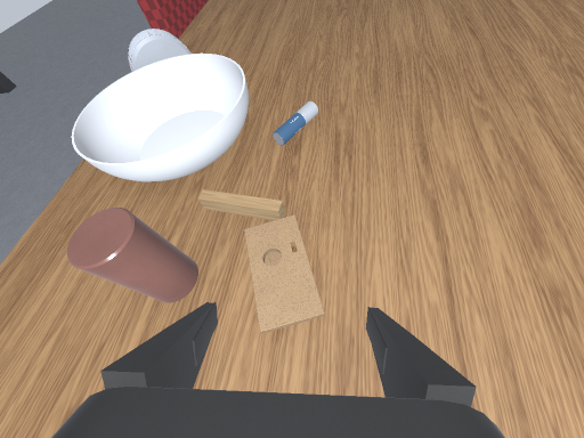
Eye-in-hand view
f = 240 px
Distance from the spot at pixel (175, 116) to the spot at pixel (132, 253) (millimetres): 270
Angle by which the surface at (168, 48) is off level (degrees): 90
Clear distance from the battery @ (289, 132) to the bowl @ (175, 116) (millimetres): 34
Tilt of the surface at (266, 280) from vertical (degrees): 90
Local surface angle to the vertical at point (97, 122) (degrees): 14
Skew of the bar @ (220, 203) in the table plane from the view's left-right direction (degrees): 16
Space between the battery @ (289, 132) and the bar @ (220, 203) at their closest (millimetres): 87
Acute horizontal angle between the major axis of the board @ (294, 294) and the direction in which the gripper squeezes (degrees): 74
